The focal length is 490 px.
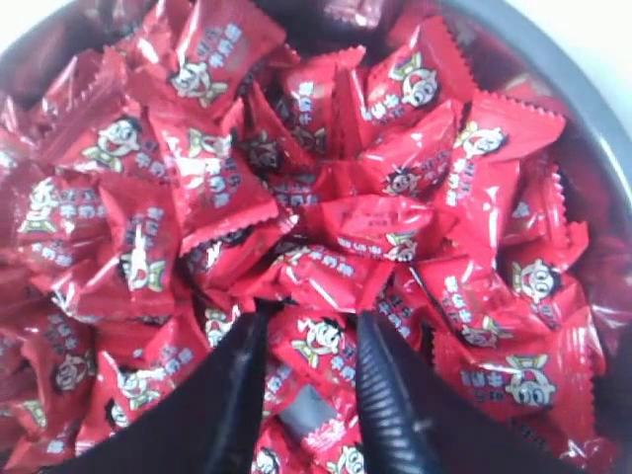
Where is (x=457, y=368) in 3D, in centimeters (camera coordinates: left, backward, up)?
(-4.4, -15.0, -4.7)

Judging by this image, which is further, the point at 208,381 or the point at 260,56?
the point at 260,56

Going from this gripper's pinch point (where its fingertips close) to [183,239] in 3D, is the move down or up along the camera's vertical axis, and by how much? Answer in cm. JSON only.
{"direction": "up", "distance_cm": 2.5}

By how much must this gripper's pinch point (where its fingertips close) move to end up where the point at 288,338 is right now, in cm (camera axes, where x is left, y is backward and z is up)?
(0.8, -3.8, -0.8)

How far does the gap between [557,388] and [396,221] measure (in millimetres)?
63

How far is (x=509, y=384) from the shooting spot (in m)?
0.138

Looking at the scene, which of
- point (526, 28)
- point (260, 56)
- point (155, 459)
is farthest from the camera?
point (260, 56)

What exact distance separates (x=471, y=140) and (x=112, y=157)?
4.06 inches

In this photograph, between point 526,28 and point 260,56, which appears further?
point 260,56

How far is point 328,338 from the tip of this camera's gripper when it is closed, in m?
0.038

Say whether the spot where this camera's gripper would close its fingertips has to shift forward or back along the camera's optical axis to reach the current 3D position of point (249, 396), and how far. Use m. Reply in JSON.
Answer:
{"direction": "back", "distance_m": 0.028}

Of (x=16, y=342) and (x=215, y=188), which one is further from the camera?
(x=16, y=342)

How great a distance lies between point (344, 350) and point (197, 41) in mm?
102

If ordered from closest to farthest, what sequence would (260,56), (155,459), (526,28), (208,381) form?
(155,459) → (208,381) → (526,28) → (260,56)

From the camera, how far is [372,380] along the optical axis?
0.096m

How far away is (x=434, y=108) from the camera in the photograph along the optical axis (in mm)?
149

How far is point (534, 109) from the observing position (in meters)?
0.133

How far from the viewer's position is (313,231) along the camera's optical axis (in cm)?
15.5

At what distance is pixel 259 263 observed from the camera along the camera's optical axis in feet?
0.496

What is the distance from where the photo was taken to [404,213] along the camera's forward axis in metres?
0.148

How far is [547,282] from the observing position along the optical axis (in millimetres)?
142

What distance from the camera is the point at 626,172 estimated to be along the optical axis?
122 mm

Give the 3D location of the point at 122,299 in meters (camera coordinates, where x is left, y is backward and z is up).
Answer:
(0.055, -0.140, -0.024)

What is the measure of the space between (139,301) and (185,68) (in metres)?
0.068

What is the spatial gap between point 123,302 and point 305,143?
7.5 cm

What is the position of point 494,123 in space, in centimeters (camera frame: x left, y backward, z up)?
(-5.2, -14.1, 2.7)

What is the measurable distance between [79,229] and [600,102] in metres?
0.147
